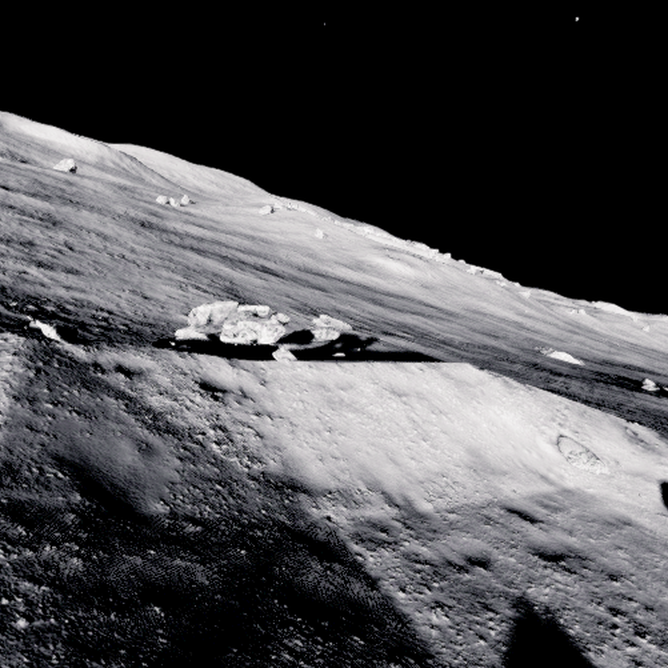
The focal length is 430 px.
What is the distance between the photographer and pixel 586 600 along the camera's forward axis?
5.39m

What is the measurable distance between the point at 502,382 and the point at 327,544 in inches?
304

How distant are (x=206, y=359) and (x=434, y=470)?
464 centimetres

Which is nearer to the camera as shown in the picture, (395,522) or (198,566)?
(198,566)

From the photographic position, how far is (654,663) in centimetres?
461

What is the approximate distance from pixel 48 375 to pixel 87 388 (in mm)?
497

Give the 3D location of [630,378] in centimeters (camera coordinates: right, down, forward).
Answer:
(4094, 623, 5904)

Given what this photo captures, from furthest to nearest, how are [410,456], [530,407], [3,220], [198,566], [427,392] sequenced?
[3,220]
[530,407]
[427,392]
[410,456]
[198,566]

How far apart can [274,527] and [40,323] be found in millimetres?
4536

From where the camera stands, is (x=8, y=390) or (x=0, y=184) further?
(x=0, y=184)

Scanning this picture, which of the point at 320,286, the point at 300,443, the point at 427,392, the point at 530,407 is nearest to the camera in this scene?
the point at 300,443

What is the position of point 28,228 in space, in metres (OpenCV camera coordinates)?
(-29.73, -10.15, 41.80)

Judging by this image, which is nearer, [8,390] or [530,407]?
[8,390]

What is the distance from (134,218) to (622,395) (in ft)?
253

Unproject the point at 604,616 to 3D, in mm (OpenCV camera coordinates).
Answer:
(3352, 3512, 5171)

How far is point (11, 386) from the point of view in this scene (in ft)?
16.8

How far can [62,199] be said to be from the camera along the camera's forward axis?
71489mm

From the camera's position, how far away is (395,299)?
76.3 meters

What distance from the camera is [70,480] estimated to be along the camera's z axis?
13.7 ft

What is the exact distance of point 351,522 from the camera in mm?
5858

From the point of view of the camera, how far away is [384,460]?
7.32 meters

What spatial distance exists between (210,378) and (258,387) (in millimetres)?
886

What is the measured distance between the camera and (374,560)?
17.1 feet
